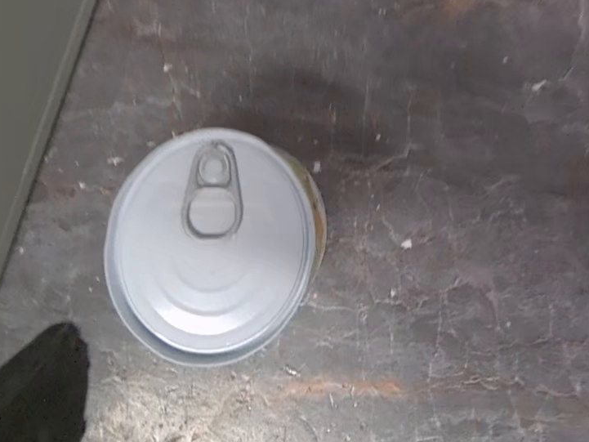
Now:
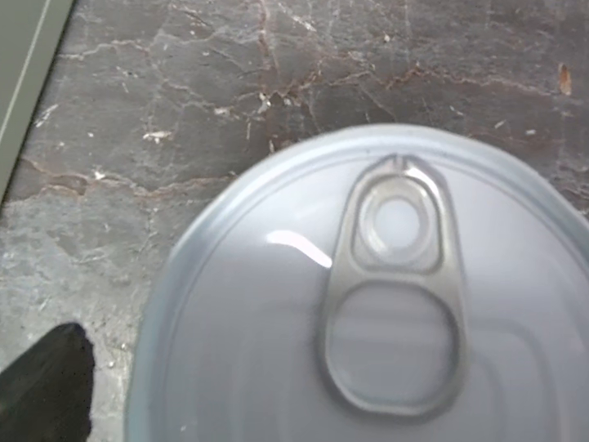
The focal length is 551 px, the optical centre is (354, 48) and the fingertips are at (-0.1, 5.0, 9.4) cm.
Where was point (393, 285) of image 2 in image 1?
[213, 188]
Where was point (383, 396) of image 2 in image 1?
[210, 227]
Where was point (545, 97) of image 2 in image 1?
[322, 123]
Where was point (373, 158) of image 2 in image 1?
[204, 143]
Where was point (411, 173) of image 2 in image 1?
[219, 148]
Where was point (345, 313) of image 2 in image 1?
[197, 198]
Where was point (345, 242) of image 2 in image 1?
[194, 175]
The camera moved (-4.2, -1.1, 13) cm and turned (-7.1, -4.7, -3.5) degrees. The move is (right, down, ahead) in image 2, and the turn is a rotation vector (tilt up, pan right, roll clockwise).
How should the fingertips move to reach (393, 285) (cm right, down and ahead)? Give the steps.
In image 1: (213, 188)
Lens distortion: small
Without the rotation = (213, 188) rotated by (7.1, 4.7, 3.5) degrees = (257, 108)
Disparity in y = 108 - 285 = -177 px
Pixels from centre = 108 - 48 = 60 px
Depth = (focal length · move down - pixels from centre · move ahead) / disparity = (551 · (-1.1) - 60 · 13) / (-177) = (-606.1 - 780) / (-177) = -1386.1 / (-177) = 7.8 cm
Right of the camera ≈ 0.6 cm
Down from the camera ≈ 3.2 cm
From the fingertips = (right, down, depth) - fingertips = (0.6, 3.2, 7.8) - (-0.1, 5.0, 9.4) = (0.7, -1.8, -1.6) cm
Between the fingers? no
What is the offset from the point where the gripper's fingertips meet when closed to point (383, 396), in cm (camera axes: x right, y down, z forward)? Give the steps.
In image 1: (210, 227)
Lens distortion: small
Without the rotation = (210, 227) rotated by (7.1, 4.7, 3.5) degrees = (253, 144)
Disparity in y = 144 - 396 = -252 px
Pixels from centre = 144 - 48 = 96 px
Depth = (focal length · move down - pixels from centre · move ahead) / disparity = (551 · (-1.1) - 96 · 13) / (-252) = (-606.1 - 1248) / (-252) = -1854.1 / (-252) = 7.4 cm
Right of the camera ≈ 0.4 cm
Down from the camera ≈ 4.4 cm
From the fingertips = (right, down, depth) - fingertips = (0.4, 4.4, 7.4) - (-0.1, 5.0, 9.4) = (0.5, -0.6, -2.0) cm
Between the fingers? maybe
